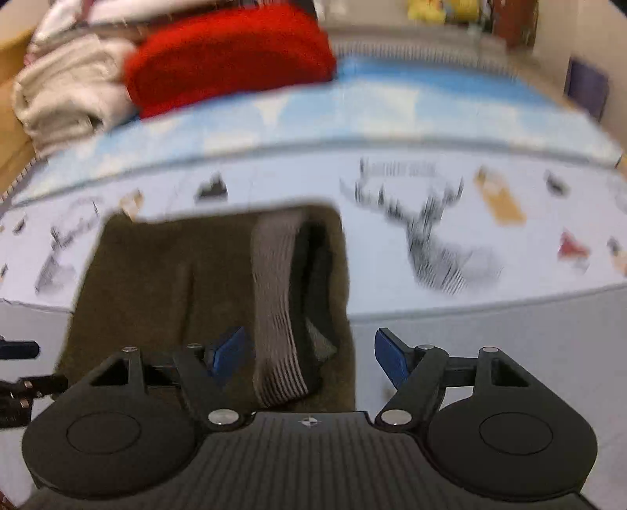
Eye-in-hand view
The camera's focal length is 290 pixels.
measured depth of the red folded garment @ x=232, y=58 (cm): 56
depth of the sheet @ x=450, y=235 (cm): 34
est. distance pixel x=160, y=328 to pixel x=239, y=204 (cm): 23
